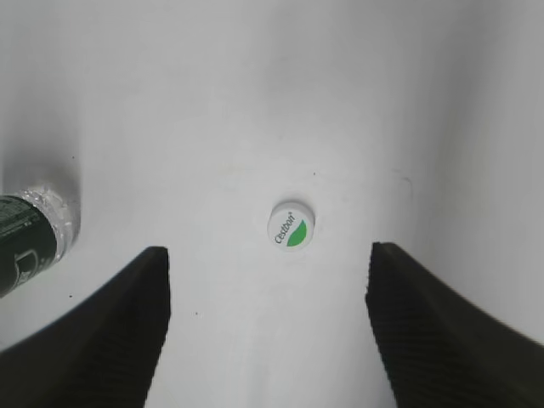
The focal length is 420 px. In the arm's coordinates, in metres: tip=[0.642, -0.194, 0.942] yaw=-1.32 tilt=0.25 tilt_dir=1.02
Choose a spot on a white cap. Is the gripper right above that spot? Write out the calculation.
White cap: at (291, 223)
Going straight down, the gripper lands at: (307, 165)
Offset right in the image ≈ -0.009 m
Offset up in the image ≈ -0.037 m
Image right, in the arm's axes = (cos(yaw), sin(yaw)) = (cos(-1.32), sin(-1.32)) = (0.248, -0.969)
Image up, in the arm's axes = (-sin(yaw), cos(yaw)) = (0.969, 0.248)
Move = offset right × image right + offset up × image up = -0.009 × (0.248, -0.969) + (-0.037) × (0.969, 0.248) = (-0.038, 0.000) m
Target = tip + move = (0.642, -0.194) + (-0.038, 0.000) = (0.604, -0.194) m
Length of the move = √((-0.038)² + 0.000²) = 0.038 m
Lined up (within 0.02 m)? 0.038 ≥ 0.02, so no
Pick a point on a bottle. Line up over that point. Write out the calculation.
Bottle: at (38, 220)
Going straight down, the gripper lands at: (307, 165)
Offset right in the image ≈ -0.173 m
Offset up in the image ≈ -0.034 m
Image right, in the arm's axes = (cos(yaw), sin(yaw)) = (cos(-1.32), sin(-1.32)) = (0.248, -0.969)
Image up, in the arm's axes = (-sin(yaw), cos(yaw)) = (0.969, 0.248)
Move = offset right × image right + offset up × image up = -0.173 × (0.248, -0.969) + (-0.034) × (0.969, 0.248) = (-0.076, 0.159) m
Target = tip + move = (0.642, -0.194) + (-0.076, 0.159) = (0.566, -0.035) m
Length of the move = √((-0.076)² + 0.159²) = 0.176 m
Lined up before the move (within 0.02 m)? 0.176 ≥ 0.02, so no
